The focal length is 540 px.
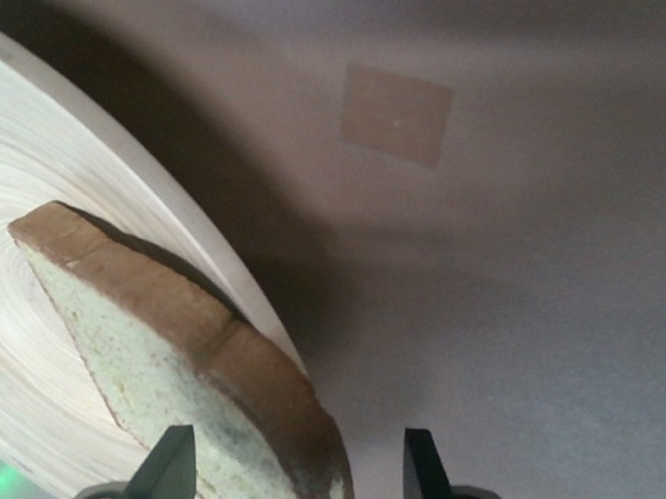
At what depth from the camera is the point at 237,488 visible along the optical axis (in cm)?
17.7

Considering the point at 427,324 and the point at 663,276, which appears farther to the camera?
the point at 427,324

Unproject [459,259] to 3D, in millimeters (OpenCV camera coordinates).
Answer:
(38, 3, 164)

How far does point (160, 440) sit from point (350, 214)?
0.282ft

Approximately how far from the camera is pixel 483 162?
14.4cm

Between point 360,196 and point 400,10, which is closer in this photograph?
point 400,10

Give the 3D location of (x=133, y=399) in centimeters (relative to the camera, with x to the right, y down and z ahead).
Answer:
(-7.7, 5.8, 20.7)

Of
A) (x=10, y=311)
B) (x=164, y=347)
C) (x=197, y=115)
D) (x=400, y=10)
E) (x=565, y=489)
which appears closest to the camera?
(x=400, y=10)

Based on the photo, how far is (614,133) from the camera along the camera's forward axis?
0.126m

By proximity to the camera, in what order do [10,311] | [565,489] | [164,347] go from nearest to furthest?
1. [164,347]
2. [565,489]
3. [10,311]

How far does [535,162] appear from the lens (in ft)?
0.454

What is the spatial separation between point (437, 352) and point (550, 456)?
0.190 ft

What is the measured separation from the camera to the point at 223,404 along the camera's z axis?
0.483ft

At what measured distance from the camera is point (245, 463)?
0.160 metres

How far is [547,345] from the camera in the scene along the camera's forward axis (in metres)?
0.168

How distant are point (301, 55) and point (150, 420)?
0.475ft

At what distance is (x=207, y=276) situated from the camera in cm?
15.3

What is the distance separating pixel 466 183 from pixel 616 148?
0.124ft

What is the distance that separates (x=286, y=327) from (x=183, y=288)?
2.56 inches

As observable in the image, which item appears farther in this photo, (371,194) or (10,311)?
(10,311)

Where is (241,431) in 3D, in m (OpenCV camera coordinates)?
(-0.025, 0.050, 0.149)

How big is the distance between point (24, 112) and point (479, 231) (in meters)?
0.139

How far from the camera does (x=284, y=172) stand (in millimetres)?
174
